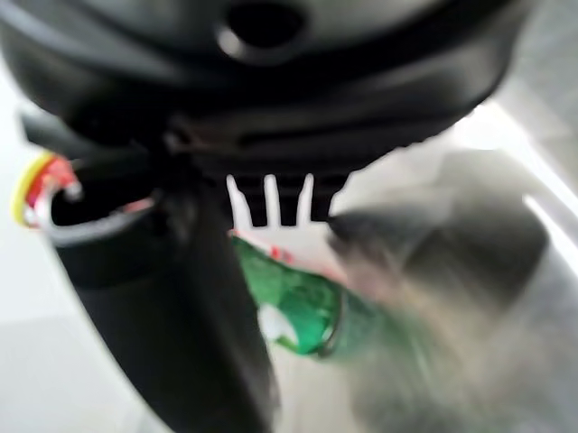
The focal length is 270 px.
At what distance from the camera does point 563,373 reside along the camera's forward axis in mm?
76

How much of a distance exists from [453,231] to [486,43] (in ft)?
0.270

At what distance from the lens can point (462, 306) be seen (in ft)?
0.334

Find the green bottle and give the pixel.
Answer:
[302, 310]

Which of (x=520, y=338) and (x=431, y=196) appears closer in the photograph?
(x=520, y=338)

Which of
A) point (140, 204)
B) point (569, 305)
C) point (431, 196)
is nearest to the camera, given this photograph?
point (140, 204)

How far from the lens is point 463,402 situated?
0.092 m

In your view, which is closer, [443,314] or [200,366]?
[200,366]

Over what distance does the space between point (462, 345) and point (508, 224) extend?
0.154 feet

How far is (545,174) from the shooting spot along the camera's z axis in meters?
0.094

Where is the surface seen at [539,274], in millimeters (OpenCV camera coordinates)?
(80, 16, 87)

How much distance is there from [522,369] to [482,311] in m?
0.019

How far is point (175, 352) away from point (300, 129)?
2.12 inches

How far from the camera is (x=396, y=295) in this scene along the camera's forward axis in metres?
0.127

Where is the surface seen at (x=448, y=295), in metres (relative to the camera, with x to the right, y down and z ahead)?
(0.063, 0.028, 0.108)

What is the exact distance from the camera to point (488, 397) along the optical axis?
87 millimetres

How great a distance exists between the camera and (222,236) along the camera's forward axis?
0.066 meters

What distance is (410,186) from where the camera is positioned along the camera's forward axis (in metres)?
0.142
